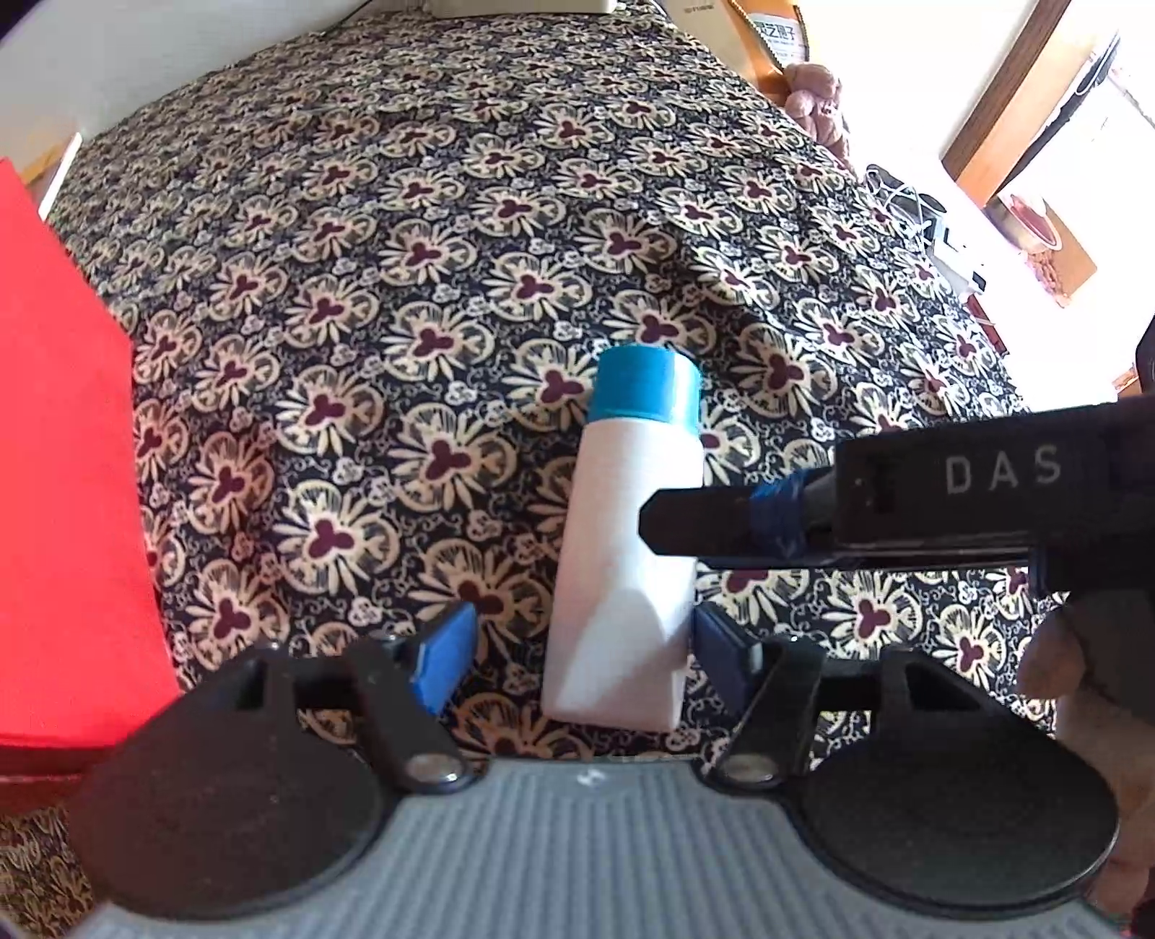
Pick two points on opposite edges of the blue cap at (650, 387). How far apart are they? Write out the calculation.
Real size ~ 3.1 cm
Edges: (595, 381), (699, 393)
Apparent size = sqrt((699 - 595)**2 + (393 - 381)**2) = 105 px
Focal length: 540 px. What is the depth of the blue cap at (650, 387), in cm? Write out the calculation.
Distance from the camera = focal length * real size / apparent size = 540 * 3.1 / 105 = 15.9 cm
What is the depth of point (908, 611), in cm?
17.6
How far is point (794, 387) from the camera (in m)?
0.200
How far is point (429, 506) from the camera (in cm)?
17.2
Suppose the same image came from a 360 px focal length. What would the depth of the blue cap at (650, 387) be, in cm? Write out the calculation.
Distance from the camera = focal length * real size / apparent size = 360 * 3.1 / 105 = 10.6 cm
